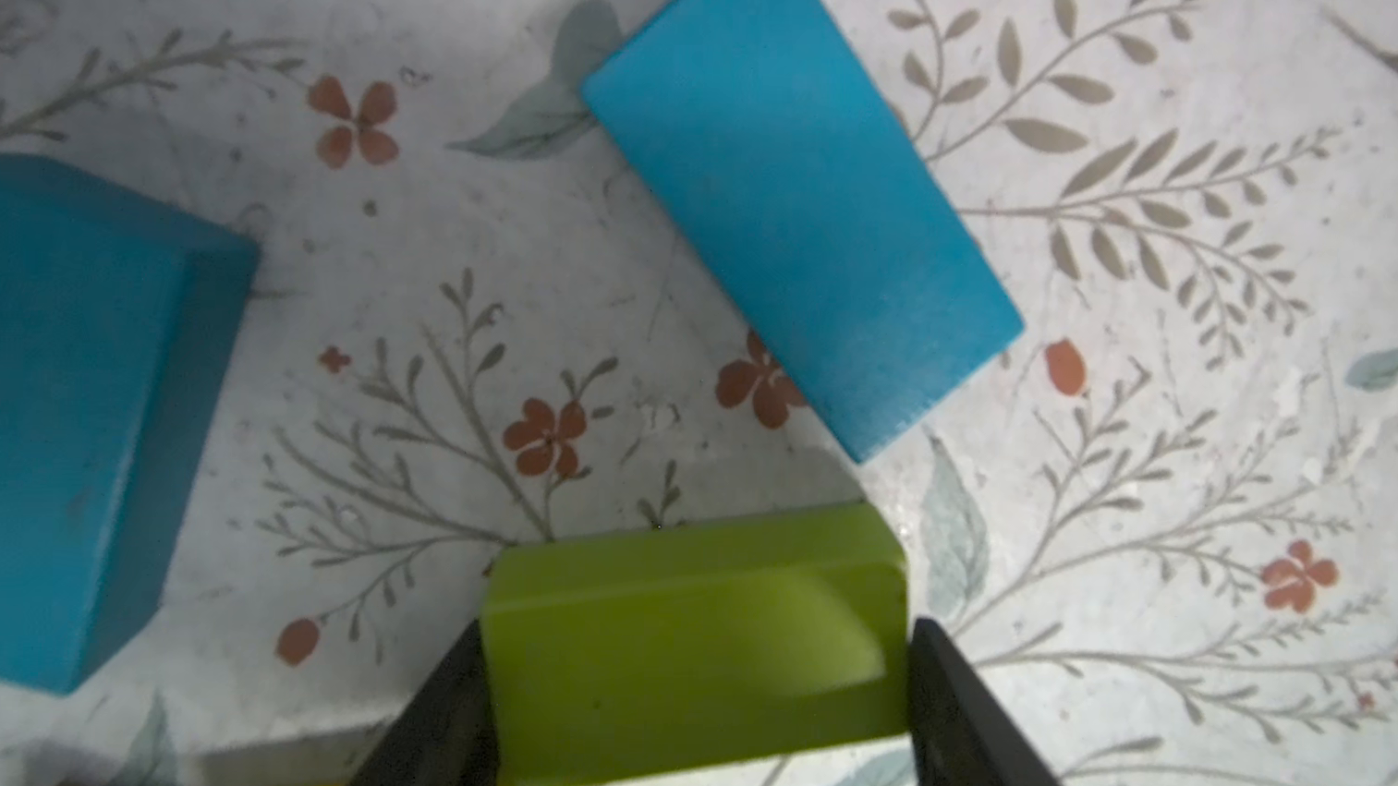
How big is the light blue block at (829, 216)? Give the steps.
Physical size: about 5.8 cm
Opposite edges: (670, 3), (955, 385)
Size in the image = sqrt((955 - 670)^2 + (385 - 3)^2) = 477 px
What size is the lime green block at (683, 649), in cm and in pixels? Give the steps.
Physical size: about 5.8 cm
Opposite edges: (488, 675), (906, 621)
Size in the image = sqrt((906 - 488)^2 + (675 - 621)^2) = 421 px
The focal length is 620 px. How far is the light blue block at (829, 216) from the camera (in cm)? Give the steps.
Depth = focal length * physical size / size in the image = 620 * 5.8 / 477 = 7.5 cm
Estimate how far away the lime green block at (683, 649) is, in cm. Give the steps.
Depth = focal length * physical size / size in the image = 620 * 5.8 / 421 = 8.5 cm
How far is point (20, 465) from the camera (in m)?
0.07
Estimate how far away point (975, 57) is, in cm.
9.1
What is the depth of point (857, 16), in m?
0.09
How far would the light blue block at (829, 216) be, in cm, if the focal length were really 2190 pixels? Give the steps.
Depth = focal length * physical size / size in the image = 2190 * 5.8 / 477 = 26.6 cm
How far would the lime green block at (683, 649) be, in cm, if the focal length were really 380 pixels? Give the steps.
Depth = focal length * physical size / size in the image = 380 * 5.8 / 421 = 5.2 cm
